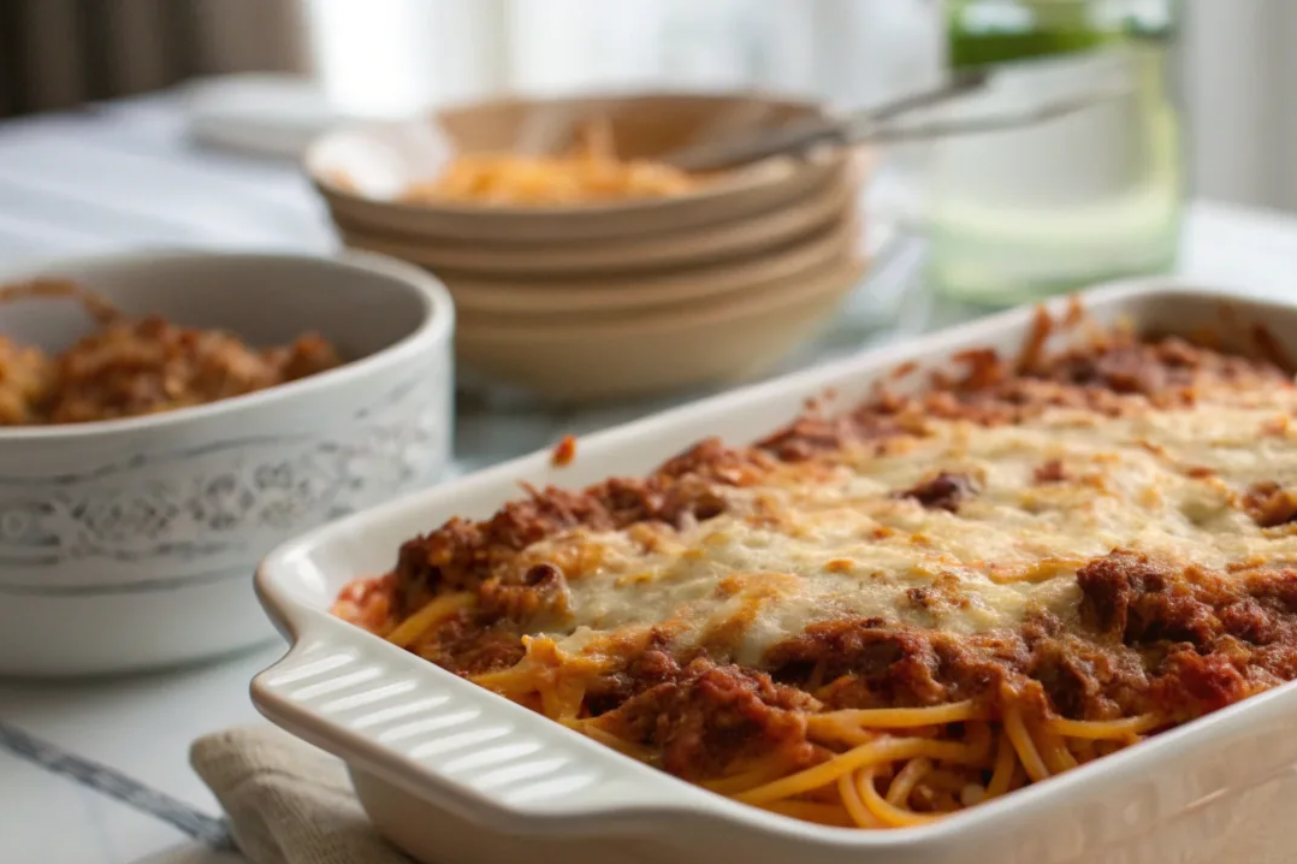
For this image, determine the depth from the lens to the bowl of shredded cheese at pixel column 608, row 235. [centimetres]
I'd estimate 87.1 cm.

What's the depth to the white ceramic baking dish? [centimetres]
Approximately 54.6 cm.

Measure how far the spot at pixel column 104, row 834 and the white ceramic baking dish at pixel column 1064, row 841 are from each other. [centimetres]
It comes to 24.4 cm.

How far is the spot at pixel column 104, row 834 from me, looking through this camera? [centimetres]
Estimated at 67.5 cm.

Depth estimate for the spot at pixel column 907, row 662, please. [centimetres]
59.8 cm.

